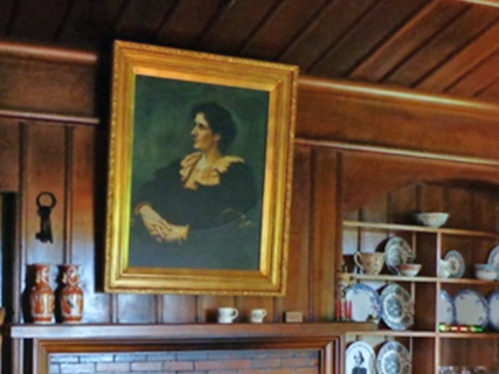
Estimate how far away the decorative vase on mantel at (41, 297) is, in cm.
315.4
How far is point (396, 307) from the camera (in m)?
4.418
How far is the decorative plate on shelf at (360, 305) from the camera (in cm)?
433.2
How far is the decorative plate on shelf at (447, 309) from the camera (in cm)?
459.4
